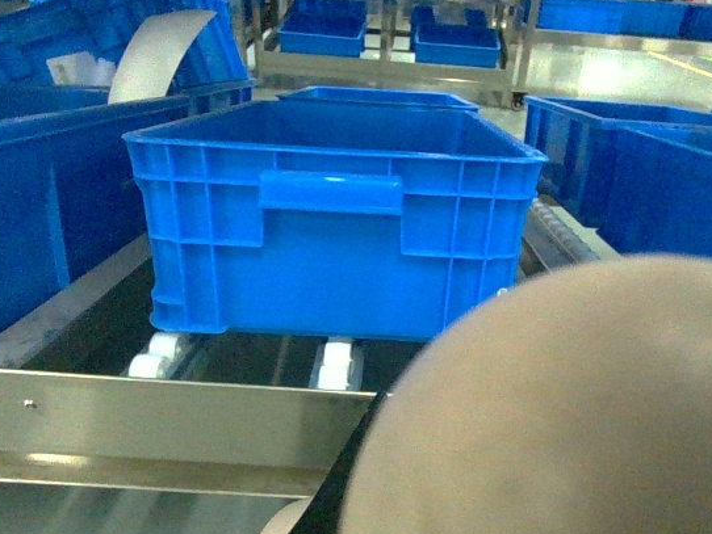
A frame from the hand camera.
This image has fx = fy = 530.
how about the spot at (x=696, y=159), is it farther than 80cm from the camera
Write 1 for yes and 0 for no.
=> 0
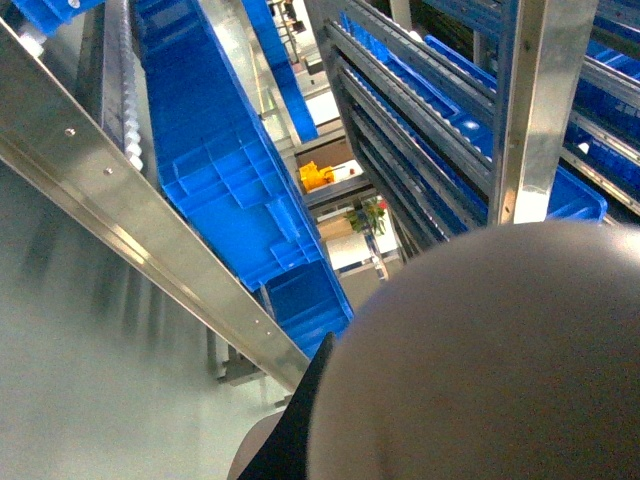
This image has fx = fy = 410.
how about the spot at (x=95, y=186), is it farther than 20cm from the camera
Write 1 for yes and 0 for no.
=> 1
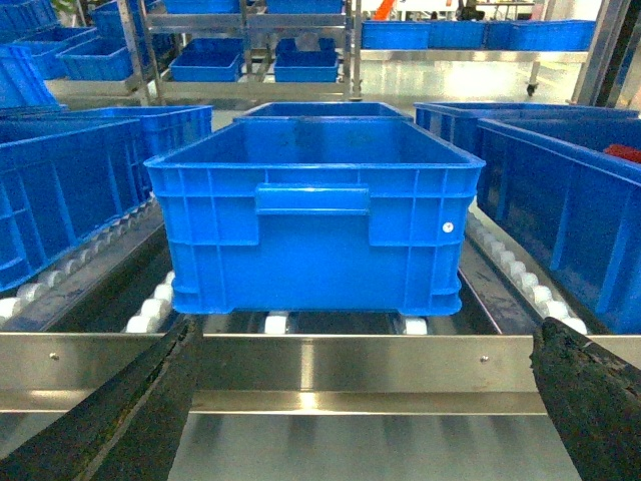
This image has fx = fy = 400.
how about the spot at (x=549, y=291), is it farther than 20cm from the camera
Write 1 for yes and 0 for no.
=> 1
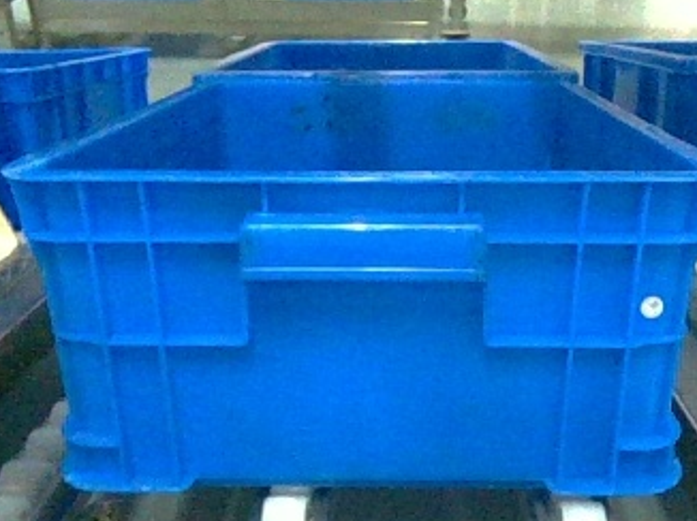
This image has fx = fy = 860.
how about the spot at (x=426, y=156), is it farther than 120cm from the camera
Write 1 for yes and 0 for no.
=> 0
